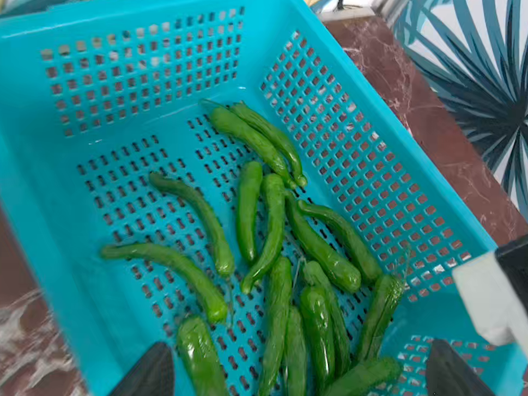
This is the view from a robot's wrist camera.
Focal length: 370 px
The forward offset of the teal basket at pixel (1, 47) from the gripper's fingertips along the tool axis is 156 mm.
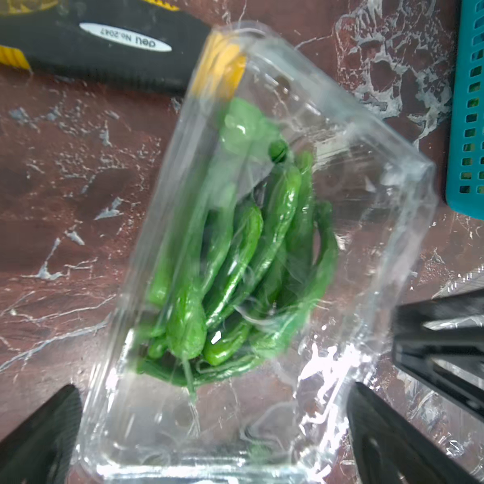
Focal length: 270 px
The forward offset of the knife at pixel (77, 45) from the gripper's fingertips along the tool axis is 73 mm.
